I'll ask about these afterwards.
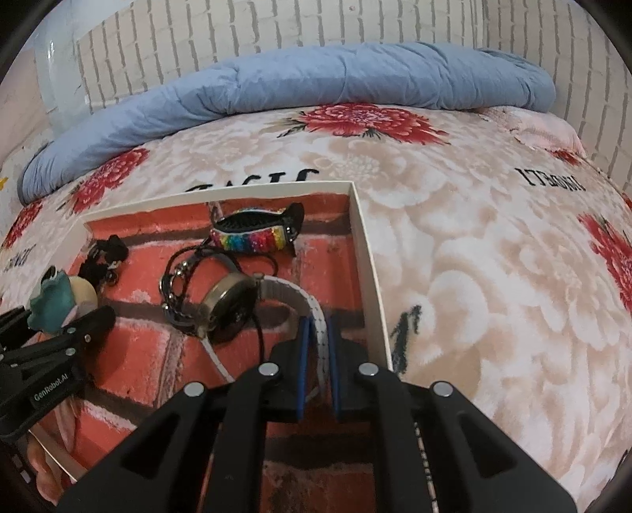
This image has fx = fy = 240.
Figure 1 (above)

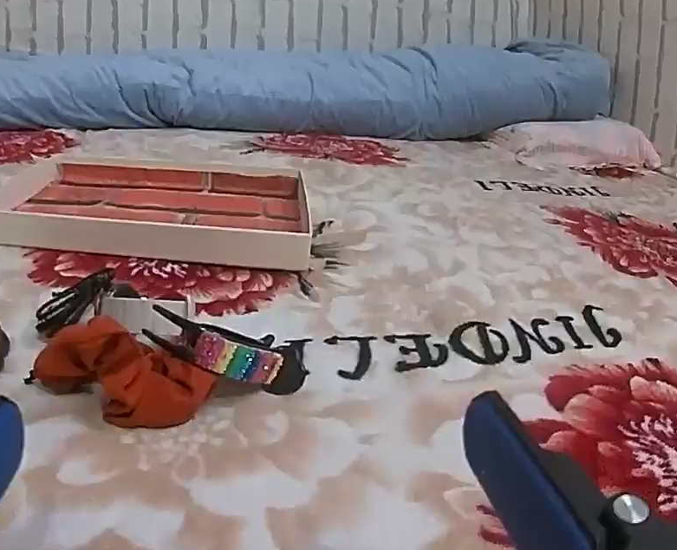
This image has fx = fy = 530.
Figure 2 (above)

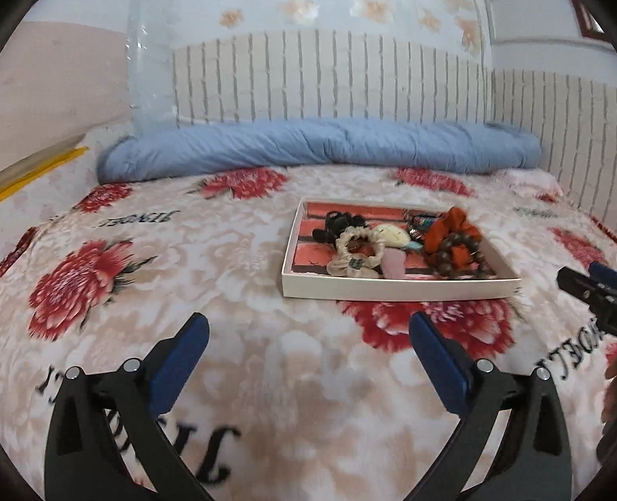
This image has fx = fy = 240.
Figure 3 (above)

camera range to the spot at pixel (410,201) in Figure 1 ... 20.7 cm
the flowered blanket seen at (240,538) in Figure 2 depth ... 19.6 cm
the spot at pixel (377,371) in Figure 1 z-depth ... 7.3 cm
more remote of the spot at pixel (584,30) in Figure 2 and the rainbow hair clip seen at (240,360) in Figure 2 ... the spot at pixel (584,30) in Figure 2
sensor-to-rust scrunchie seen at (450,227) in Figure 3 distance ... 32.2 cm
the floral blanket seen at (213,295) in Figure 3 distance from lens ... 27.6 cm
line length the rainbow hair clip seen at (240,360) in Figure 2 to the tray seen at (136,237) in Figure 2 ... 22.7 cm
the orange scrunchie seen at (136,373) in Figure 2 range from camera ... 24.8 cm
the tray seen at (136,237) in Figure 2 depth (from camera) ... 44.2 cm
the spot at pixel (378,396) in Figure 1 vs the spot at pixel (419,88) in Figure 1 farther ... the spot at pixel (419,88) in Figure 1
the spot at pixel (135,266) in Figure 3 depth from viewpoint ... 31.9 cm
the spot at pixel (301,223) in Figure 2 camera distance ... 56.8 cm
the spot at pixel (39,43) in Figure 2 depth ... 120.4 cm
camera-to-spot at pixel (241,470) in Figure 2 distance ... 23.4 cm
